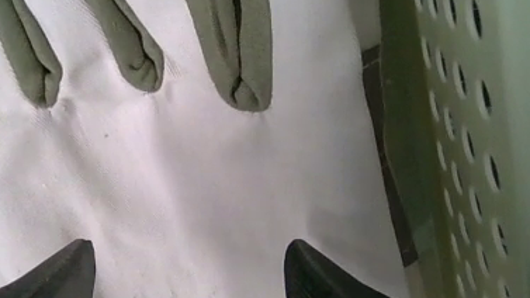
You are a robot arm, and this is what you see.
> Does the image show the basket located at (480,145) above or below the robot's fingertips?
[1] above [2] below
[1]
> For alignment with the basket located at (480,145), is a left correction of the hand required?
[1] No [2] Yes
[1]
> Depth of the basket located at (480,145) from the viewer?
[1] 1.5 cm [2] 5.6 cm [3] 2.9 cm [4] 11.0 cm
[4]
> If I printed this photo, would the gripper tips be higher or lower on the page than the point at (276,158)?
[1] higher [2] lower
[2]
